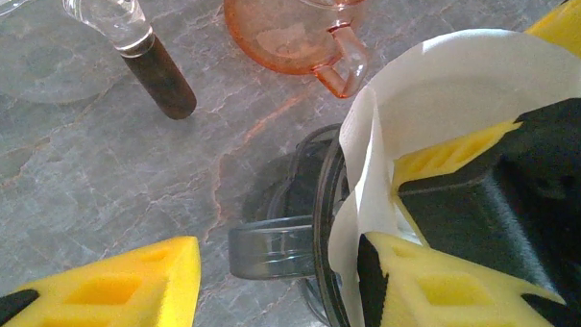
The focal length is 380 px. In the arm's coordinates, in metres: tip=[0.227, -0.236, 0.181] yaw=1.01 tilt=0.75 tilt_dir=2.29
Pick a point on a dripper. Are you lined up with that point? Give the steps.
Dripper: pixel (328, 200)
Where the gripper would land if lowered vertically: (270, 250)
Error right in the picture ≈ 0.014 m
Error up in the picture ≈ 0.013 m
Picture right, in the arm's axes = (cos(yaw), sin(yaw)) = (cos(1.01), sin(1.01)) = (0.532, 0.847)
Picture up, in the arm's axes = (-sin(yaw), cos(yaw)) = (-0.847, 0.532)
Move = error right × picture right + error up × picture up = 0.014 × (0.532, 0.847) + 0.013 × (-0.847, 0.532) = (-0.004, 0.019) m
Goal = tip + move = (0.227, -0.236) + (-0.004, 0.019) = (0.223, -0.217) m
Distance to move = √((-0.004)² + 0.019²) = 0.019 m
Lined up (within 0.02 m)? 0.019 < 0.02, so yes
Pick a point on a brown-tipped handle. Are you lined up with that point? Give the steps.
Brown-tipped handle: pixel (158, 74)
Where the gripper would land if lowered vertically: (270, 250)
Error right in the picture ≈ -0.040 m
Error up in the picture ≈ 0.080 m
Picture right, in the arm's axes = (cos(yaw), sin(yaw)) = (cos(1.01), sin(1.01)) = (0.532, 0.847)
Picture up, in the arm's axes = (-sin(yaw), cos(yaw)) = (-0.847, 0.532)
Move = error right × picture right + error up × picture up = -0.040 × (0.532, 0.847) + 0.080 × (-0.847, 0.532) = (-0.089, 0.009) m
Goal = tip + move = (0.227, -0.236) + (-0.089, 0.009) = (0.138, -0.227) m
Distance to move = √((-0.089)² + 0.009²) = 0.089 m
Lined up (within 0.02 m)? 0.089 ≥ 0.02, so no
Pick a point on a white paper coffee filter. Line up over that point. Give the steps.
White paper coffee filter: pixel (451, 79)
Where the gripper would land if lowered vertically: (270, 250)
Error right in the picture ≈ 0.052 m
Error up in the picture ≈ 0.048 m
Picture right, in the arm's axes = (cos(yaw), sin(yaw)) = (cos(1.01), sin(1.01)) = (0.532, 0.847)
Picture up, in the arm's axes = (-sin(yaw), cos(yaw)) = (-0.847, 0.532)
Move = error right × picture right + error up × picture up = 0.052 × (0.532, 0.847) + 0.048 × (-0.847, 0.532) = (-0.013, 0.070) m
Goal = tip + move = (0.227, -0.236) + (-0.013, 0.070) = (0.214, -0.166) m
Distance to move = √((-0.013)² + 0.070²) = 0.071 m
Already lined up (within 0.02 m)? 0.071 ≥ 0.02, so no
